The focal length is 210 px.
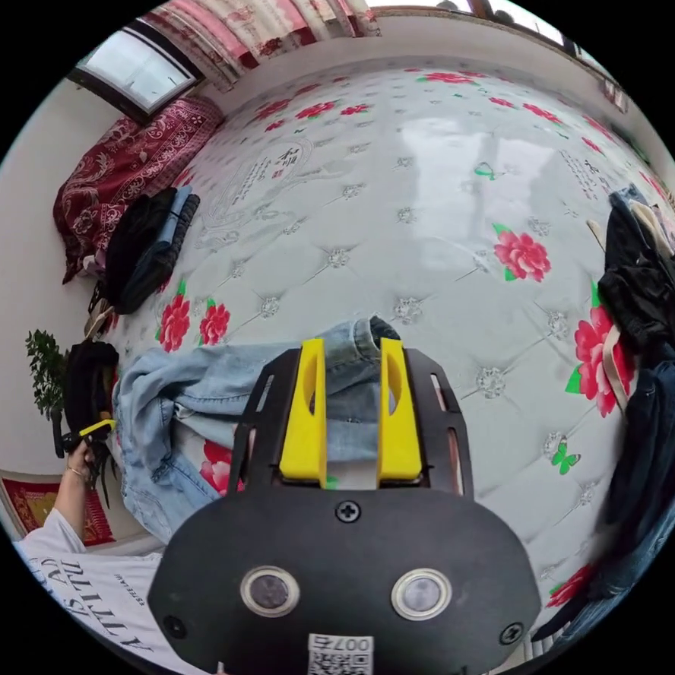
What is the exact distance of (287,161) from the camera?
459 millimetres

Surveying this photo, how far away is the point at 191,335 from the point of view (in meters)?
0.408

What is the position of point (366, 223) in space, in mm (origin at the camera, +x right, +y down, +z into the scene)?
(47, -184, 318)

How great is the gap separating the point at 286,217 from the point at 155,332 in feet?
1.603

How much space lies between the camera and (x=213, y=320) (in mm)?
390

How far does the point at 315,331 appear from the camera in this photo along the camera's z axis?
0.299m

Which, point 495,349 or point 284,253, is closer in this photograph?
point 495,349

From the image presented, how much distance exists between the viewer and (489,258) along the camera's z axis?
0.240 m

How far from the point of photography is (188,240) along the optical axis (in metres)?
0.534

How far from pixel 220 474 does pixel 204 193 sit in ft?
2.920

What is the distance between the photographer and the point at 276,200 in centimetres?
41.8

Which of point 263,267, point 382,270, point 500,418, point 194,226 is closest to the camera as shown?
point 500,418

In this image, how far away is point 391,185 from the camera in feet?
1.061

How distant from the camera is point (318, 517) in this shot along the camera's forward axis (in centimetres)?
4.1

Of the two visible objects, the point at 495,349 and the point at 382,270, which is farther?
the point at 382,270

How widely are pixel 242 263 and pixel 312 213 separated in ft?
0.563

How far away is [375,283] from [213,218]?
54.1 cm

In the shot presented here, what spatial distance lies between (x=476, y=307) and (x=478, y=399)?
0.371ft

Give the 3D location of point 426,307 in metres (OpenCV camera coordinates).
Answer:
(0.112, -0.039, 0.257)

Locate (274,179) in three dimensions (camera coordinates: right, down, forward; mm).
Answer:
(-164, -409, 453)

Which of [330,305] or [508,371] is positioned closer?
[508,371]

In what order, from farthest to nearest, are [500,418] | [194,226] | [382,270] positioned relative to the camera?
[194,226] → [382,270] → [500,418]

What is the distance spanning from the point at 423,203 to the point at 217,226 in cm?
50.4
